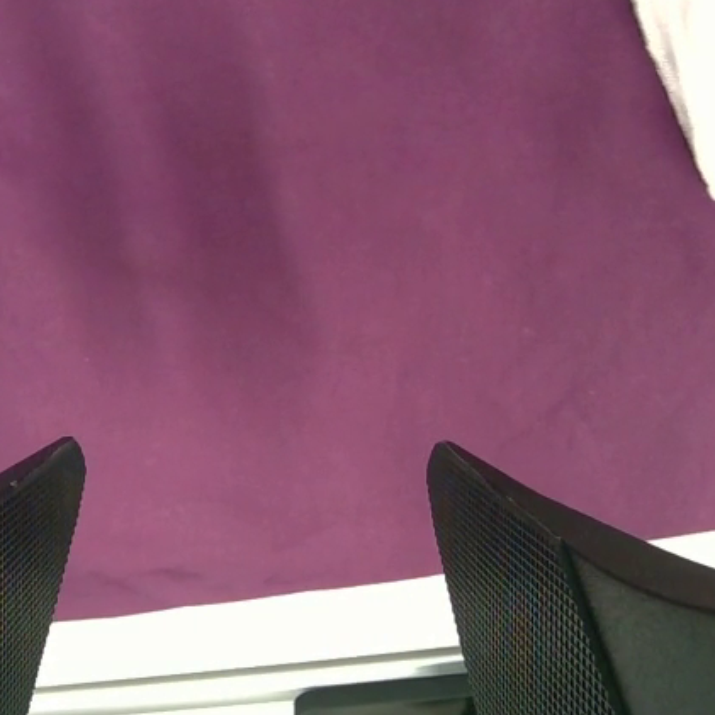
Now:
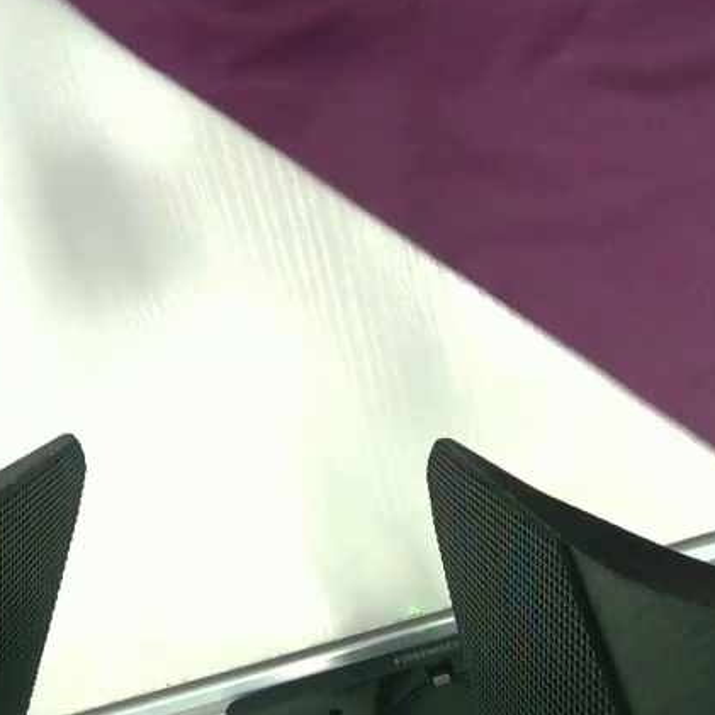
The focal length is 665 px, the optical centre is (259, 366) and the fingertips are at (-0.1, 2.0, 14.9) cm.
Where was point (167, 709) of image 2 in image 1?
[234, 687]
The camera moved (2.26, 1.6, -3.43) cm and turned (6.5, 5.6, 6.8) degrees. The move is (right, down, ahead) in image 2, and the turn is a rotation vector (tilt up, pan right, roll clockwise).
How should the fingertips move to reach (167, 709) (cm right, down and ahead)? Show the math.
In image 1: (234, 687)
Lens distortion: small
Corrected for the turn = (234, 687) rotated by (-6.5, -5.6, -6.8) degrees = (211, 793)
Disparity in y = 793 − 709 = 84 px
Pixels from centre = 793 − 366 = 427 px
Depth = (focal length × move down − pixels from centre × move ahead) ÷ disparity = (665 × 1.6 − 427 × (-3.43)) ÷ 84 = (1064 − (-1464.61)) ÷ 84 = 2528.61 ÷ 84 = 30.1 cm
Right of the camera = (x − centre x) × depth ÷ focal length = (167 − 259) × 30.1 ÷ 665 = -4.2 cm
Down from the camera = (y − centre y) × depth ÷ focal length = (709 − 366) × 30.1 ÷ 665 = 15.5 cm
Offset = (right, down, depth) − fingertips = (-4.2, 15.5, 30.1) − (-0.1, 2.0, 14.9) = (-4.1, 13.5, 15.2) cm
Between the fingers? no
